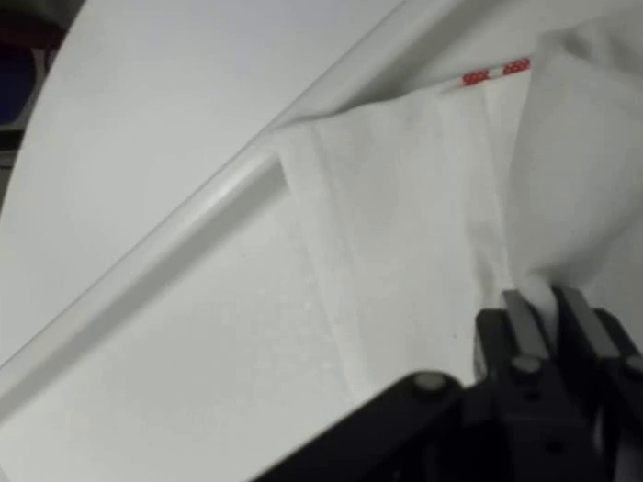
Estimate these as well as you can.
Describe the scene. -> A black gripper is pinching a piece of white fabric over a white surface with a raised rim. The fabric has a small red and white patterned strip along one edge. A dark, cluttered area shows in the top left corner.
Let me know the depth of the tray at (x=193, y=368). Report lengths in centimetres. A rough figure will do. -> 34
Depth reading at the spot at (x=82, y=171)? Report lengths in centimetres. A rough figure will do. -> 36
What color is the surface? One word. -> White
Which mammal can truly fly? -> The bat
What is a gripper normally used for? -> Grasping and holding objects
